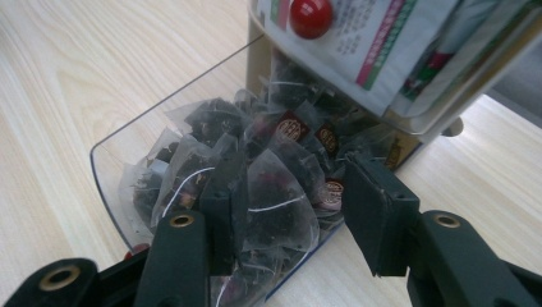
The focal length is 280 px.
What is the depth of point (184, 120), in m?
0.177
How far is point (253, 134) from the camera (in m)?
0.169
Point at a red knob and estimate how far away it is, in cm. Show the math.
Position in the image: (309, 14)
Edge pixels: (289, 19), (331, 19)
Size in pixels = 331 - 289 = 42 px
Physical size ≈ 1.6 cm
Depth = focal length · physical size / size in pixels = 280 · 1.6 / 42 = 10.7 cm
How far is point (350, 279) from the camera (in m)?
0.186
